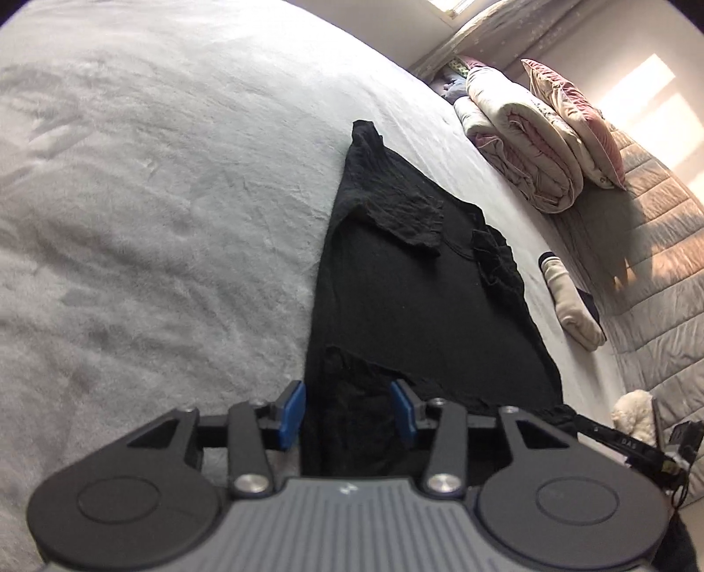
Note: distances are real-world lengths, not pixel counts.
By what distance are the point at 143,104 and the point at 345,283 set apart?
22.4cm

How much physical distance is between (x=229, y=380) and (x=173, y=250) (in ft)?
0.251

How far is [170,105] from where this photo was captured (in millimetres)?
208

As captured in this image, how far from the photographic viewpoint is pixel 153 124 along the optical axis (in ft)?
0.618

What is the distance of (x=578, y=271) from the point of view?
93.8cm

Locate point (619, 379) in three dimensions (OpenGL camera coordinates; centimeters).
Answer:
(78.1, -19.8, -68.7)

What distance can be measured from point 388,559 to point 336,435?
12.5 cm

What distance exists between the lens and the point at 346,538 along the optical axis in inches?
1.70

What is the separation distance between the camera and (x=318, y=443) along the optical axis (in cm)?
15.5

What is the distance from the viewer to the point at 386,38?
5.617ft

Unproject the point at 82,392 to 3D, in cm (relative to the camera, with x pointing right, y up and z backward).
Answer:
(-10.8, -3.3, -10.0)

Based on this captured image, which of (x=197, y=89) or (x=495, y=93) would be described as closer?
(x=197, y=89)

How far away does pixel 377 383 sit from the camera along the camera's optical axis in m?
0.192

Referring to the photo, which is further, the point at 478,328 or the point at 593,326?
the point at 593,326

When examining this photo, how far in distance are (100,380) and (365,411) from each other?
0.449 ft

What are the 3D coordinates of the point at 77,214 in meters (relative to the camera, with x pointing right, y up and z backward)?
(-0.145, 0.052, -0.127)

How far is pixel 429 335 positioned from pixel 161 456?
22.0 centimetres

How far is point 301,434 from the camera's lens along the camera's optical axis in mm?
153

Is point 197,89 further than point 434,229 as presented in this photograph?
No

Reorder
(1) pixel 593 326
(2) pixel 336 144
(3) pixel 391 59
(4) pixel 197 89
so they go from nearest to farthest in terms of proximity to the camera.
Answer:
(4) pixel 197 89 < (2) pixel 336 144 < (1) pixel 593 326 < (3) pixel 391 59

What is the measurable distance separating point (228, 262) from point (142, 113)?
0.156 meters

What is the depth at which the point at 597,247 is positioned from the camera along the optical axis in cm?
95.8

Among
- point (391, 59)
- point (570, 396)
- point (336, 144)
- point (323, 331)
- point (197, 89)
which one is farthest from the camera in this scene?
point (391, 59)
